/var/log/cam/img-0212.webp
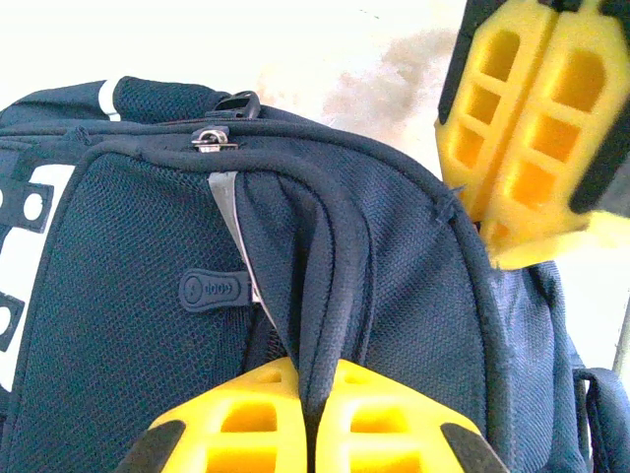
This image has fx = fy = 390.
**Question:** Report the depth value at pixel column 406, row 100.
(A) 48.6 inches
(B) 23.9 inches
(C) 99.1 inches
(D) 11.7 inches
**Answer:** (D)

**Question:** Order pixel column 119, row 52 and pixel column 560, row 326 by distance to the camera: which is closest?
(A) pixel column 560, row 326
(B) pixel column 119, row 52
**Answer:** (A)

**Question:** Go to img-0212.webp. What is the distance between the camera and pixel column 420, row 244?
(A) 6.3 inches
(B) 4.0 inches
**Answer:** (B)

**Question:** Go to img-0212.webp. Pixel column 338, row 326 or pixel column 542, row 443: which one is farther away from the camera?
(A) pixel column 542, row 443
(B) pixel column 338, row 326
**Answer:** (A)

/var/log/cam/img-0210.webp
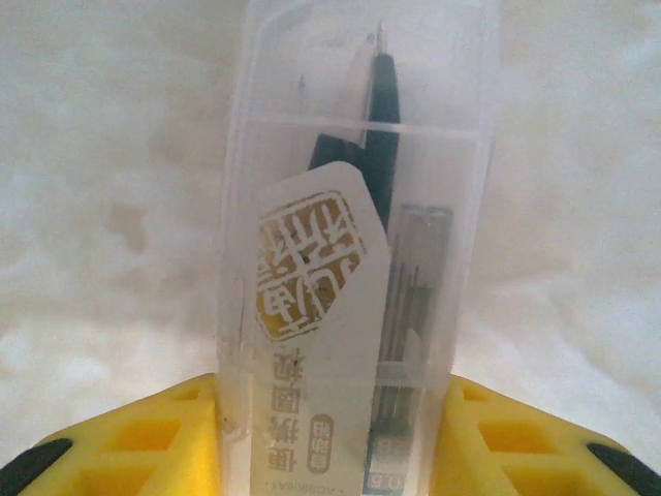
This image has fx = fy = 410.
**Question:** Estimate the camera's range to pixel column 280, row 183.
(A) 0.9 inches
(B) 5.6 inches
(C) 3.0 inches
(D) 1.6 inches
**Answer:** (C)

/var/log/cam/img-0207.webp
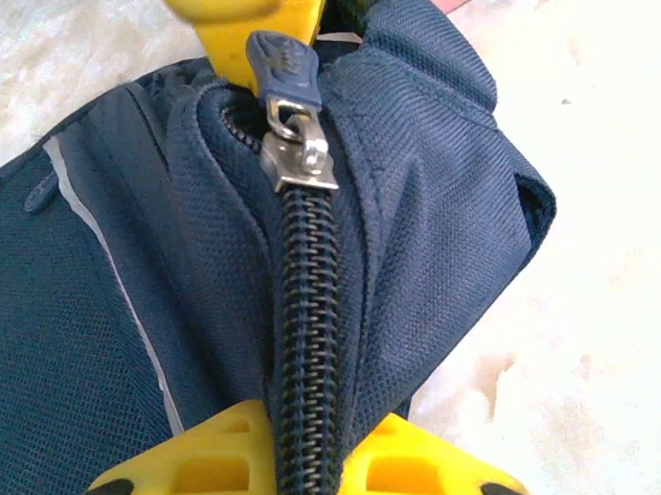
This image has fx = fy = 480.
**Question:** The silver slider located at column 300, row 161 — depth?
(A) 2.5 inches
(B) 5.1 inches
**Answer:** (A)

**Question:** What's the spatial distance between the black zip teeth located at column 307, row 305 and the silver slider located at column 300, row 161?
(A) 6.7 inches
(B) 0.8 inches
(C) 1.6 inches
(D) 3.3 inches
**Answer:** (B)

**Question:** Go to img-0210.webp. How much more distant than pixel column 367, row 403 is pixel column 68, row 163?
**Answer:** 1.1 inches

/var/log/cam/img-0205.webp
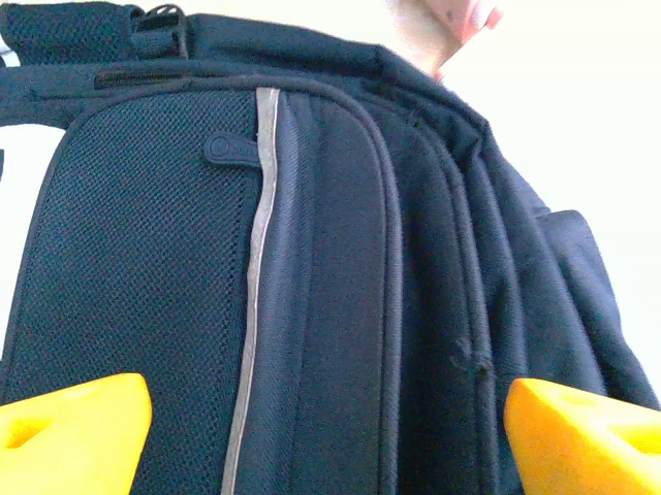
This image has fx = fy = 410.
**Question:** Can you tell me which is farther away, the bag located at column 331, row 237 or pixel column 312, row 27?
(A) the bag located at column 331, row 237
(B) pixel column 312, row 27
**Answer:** (B)

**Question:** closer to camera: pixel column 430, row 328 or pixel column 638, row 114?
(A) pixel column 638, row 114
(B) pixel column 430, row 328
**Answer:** (B)

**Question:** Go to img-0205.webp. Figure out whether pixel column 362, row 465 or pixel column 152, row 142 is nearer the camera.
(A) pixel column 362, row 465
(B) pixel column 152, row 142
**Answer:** (A)

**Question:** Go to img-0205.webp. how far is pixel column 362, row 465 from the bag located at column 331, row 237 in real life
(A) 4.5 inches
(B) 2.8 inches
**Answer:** (B)

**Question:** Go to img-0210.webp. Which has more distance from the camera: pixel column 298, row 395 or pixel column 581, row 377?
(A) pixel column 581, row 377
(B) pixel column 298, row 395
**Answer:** (A)

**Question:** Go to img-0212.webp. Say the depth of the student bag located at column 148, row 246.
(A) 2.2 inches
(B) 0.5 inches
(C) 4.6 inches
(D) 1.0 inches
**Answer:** (C)

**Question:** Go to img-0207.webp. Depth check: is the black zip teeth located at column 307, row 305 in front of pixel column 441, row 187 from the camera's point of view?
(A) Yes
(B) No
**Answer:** (A)

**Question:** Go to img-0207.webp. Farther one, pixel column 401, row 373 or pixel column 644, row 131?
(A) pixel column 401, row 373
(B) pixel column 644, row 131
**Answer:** (B)

